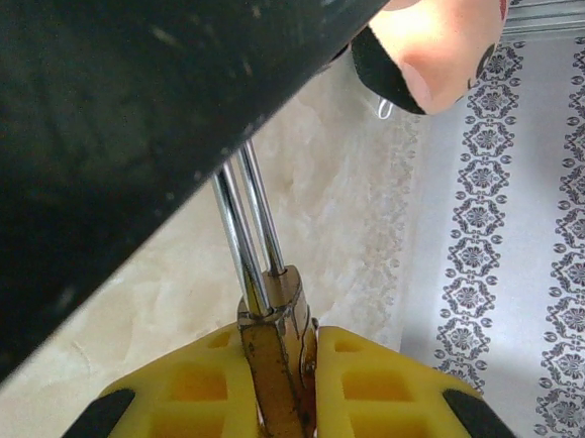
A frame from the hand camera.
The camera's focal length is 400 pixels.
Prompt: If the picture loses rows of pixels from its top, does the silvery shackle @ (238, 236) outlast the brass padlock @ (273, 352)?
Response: No

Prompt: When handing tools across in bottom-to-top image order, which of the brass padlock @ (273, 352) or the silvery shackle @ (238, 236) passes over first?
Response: The brass padlock

